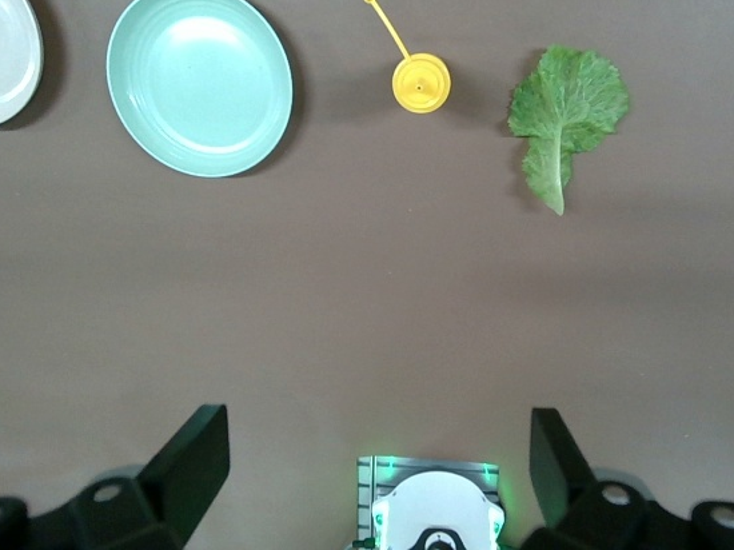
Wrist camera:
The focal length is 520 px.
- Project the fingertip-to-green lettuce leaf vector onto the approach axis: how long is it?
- 15.5 in
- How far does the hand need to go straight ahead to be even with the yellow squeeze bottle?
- 10.5 in
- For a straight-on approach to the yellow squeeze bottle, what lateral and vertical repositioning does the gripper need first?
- right: 0.7 in, up: 5.8 in
